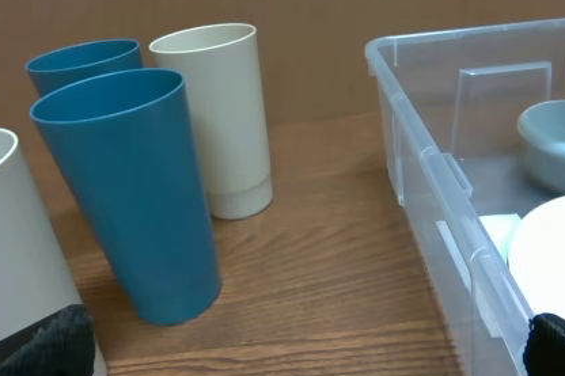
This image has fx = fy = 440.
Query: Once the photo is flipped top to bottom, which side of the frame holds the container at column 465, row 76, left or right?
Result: right
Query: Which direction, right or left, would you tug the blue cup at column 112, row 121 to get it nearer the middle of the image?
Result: right
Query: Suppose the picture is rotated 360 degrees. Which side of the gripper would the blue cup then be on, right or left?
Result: left
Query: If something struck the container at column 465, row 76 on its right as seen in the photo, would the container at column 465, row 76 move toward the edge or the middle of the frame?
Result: the middle
